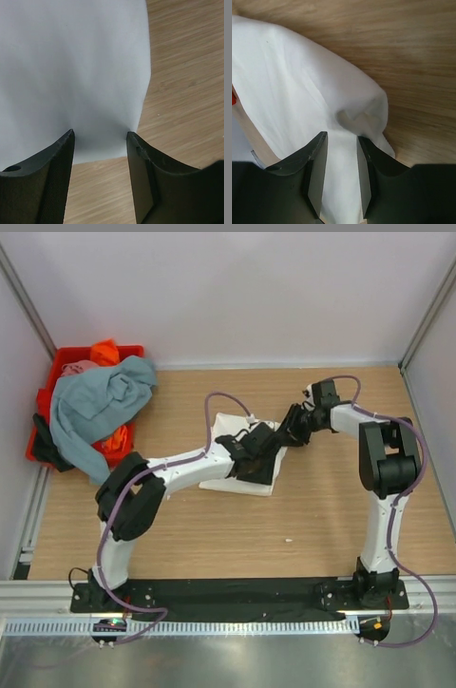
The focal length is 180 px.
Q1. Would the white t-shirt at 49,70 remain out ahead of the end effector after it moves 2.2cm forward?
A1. yes

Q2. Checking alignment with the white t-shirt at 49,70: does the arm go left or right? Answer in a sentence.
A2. With respect to the fingers, the white t-shirt at 49,70 is located on the left.

